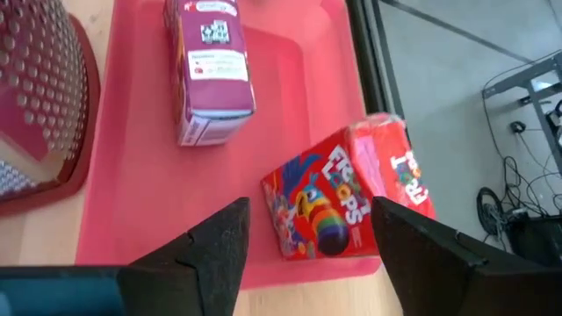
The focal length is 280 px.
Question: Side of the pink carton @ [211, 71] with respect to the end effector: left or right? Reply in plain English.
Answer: To bring the tool in line with the pink carton @ [211, 71], nudge it left.

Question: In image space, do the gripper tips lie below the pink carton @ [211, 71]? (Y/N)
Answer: Y.

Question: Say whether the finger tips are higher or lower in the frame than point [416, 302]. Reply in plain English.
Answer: The finger tips are higher in the frame.

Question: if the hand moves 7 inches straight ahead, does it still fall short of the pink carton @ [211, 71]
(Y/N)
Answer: N

